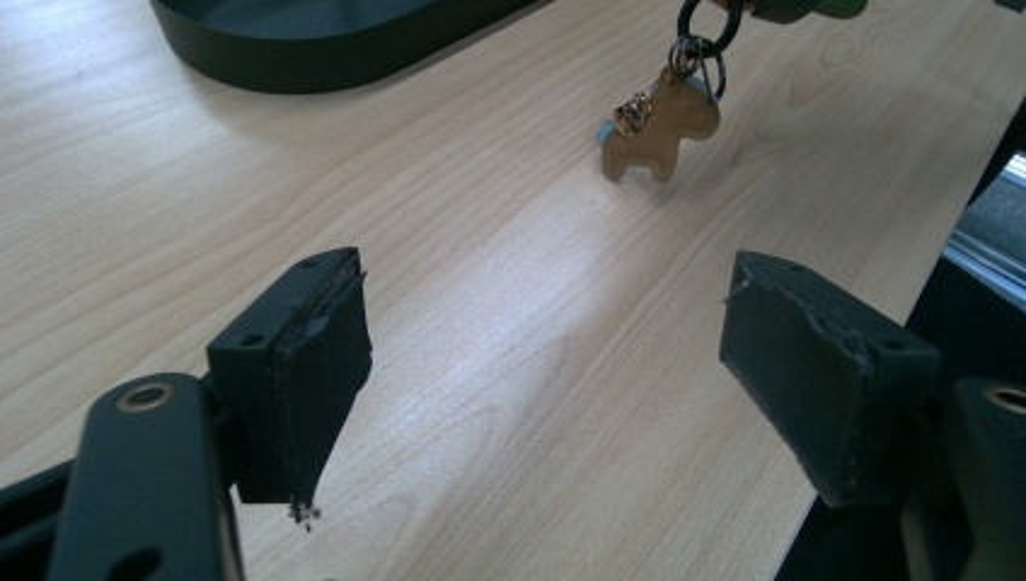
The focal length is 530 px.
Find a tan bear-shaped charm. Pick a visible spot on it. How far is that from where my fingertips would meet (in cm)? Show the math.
Where the fingertips would meet: at (536, 268), depth ≈ 10.8 cm
Tan bear-shaped charm: at (671, 114), depth ≈ 22.0 cm
Ahead = object depth - fingertip depth = 22.0 - 10.8 = 11.2 cm
Right of the fingertips ≈ 6.2 cm
Down from the fingertips ≈ -6.9 cm
Total distance = sqrt(ahead^2 + right^2 + down^2) = sqrt(11.2^2 + 6.2^2 + (-6.9)^2) = 14.5 cm
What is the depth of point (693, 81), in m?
0.21
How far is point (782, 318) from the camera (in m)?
0.09
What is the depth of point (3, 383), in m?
0.17
